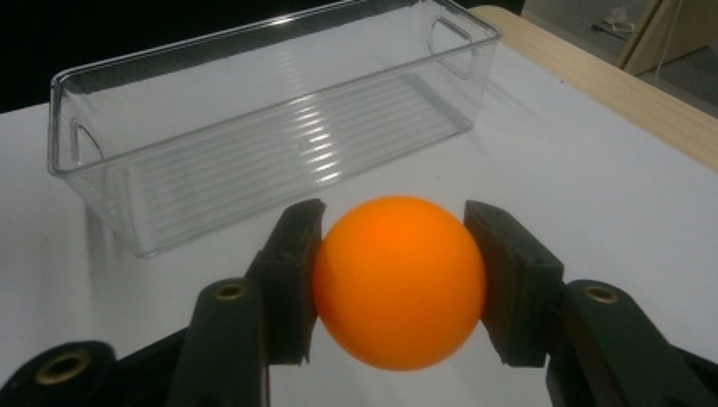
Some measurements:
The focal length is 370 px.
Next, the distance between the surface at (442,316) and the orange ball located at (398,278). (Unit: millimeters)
11
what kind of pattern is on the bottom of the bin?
it has a row of parallel ridges running across it.
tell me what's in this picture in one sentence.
a dark gripper is holding an orange ball over a white surface, with an empty clear plastic bin behind it.
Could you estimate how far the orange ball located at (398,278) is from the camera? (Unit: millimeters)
63
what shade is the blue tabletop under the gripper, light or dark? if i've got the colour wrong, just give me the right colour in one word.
white
